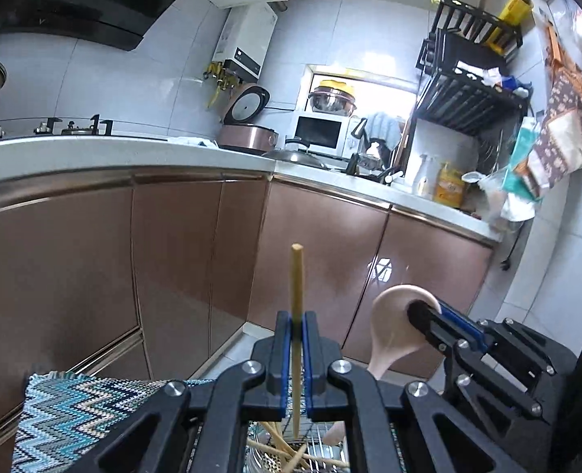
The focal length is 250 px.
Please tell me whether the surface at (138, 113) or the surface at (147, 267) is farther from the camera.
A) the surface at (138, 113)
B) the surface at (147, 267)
A) the surface at (138, 113)
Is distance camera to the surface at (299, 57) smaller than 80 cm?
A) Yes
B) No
B) No
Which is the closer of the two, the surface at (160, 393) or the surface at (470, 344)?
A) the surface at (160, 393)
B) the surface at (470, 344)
A) the surface at (160, 393)
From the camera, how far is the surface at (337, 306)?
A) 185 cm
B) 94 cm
B) 94 cm
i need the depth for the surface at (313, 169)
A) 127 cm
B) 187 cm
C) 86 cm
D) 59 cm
C) 86 cm
